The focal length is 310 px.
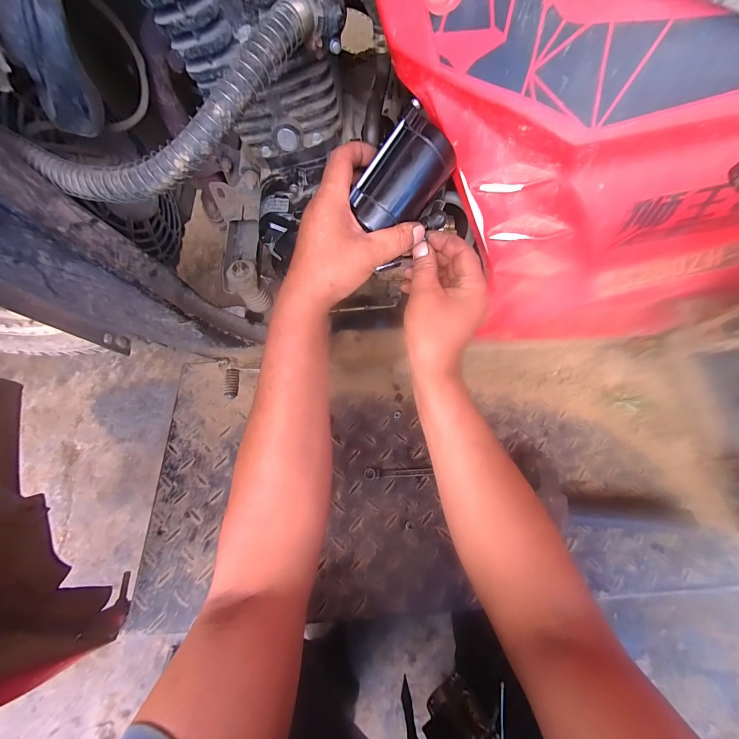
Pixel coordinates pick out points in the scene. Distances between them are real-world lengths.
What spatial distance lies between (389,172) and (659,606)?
0.99 m

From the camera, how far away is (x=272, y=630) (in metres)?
0.23

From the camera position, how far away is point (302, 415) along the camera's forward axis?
0.27 metres

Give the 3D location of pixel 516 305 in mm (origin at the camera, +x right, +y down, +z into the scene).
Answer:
(200, -86, 423)

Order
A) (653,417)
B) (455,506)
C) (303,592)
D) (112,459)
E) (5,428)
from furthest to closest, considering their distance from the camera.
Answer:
(112,459), (653,417), (5,428), (455,506), (303,592)

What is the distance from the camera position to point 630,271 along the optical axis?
1.138ft

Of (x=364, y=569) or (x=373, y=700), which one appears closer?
(x=364, y=569)

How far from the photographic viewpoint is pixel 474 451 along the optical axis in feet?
0.93

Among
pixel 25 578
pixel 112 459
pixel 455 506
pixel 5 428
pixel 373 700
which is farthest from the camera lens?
pixel 112 459

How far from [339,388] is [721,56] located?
0.47 meters

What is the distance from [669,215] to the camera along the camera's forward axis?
0.955 ft

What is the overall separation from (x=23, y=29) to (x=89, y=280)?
18.7cm

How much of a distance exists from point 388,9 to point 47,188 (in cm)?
29.6

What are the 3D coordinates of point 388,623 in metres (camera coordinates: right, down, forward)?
(0.038, 0.516, 0.630)

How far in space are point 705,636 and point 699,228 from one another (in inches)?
35.08

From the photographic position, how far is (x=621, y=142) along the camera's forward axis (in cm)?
25.7

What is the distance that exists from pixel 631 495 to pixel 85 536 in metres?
1.04

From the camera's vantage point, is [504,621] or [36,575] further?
[36,575]

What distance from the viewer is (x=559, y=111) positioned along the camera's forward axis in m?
0.25

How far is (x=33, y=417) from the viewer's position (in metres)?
0.77

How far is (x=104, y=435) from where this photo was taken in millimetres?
770

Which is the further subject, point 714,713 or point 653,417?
point 714,713

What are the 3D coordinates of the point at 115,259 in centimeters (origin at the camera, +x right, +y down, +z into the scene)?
(-24.4, -10.5, 29.8)
